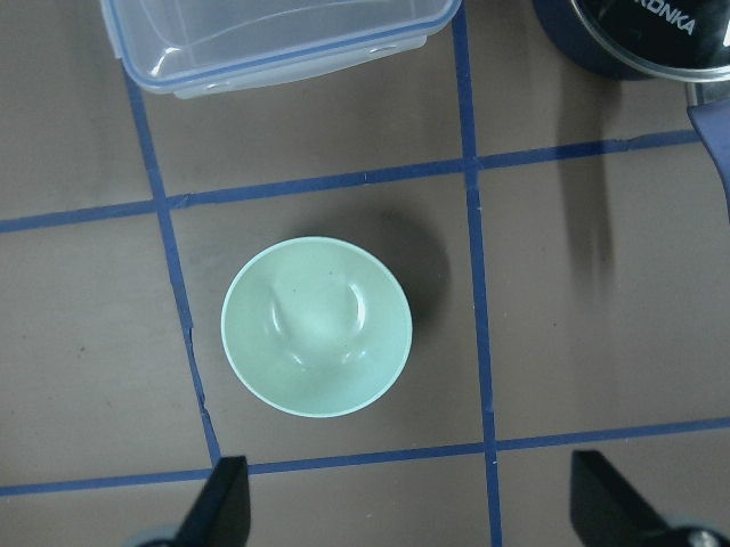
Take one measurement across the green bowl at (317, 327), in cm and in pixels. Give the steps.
Physical size ~ 13.4 cm
Edges: (221, 327), (411, 327)
Size in pixels = 411 - 221 = 190 px
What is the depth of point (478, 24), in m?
0.369
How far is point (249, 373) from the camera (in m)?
0.391
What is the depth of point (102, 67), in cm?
38.5
